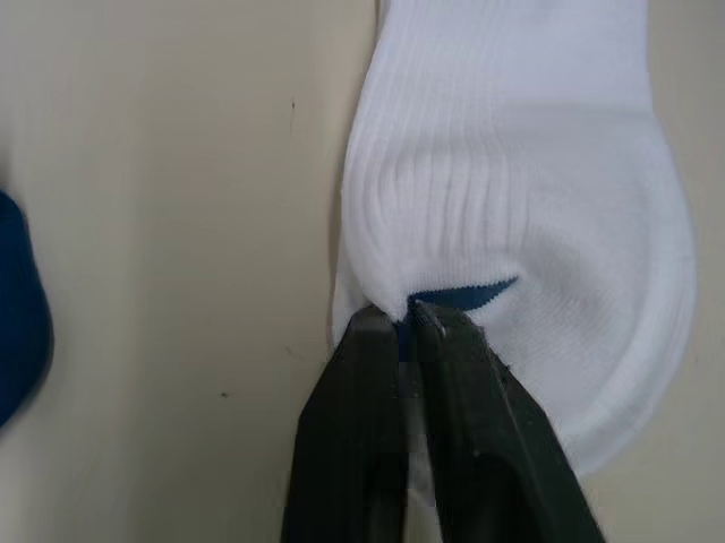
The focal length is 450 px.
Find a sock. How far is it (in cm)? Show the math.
Pixel: (510, 163)
Opposite edges: (341, 237), (691, 237)
Apparent span = 691 - 341 = 350 px
Real span ≈ 8.4 cm
Distance = focal length × real span / apparent span = 450 × 8.4 / 350 = 10.8 cm
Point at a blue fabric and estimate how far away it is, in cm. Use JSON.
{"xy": [26, 330], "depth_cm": 10.0}
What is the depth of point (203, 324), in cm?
10.5
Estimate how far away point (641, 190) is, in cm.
10.6
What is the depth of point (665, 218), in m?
0.105
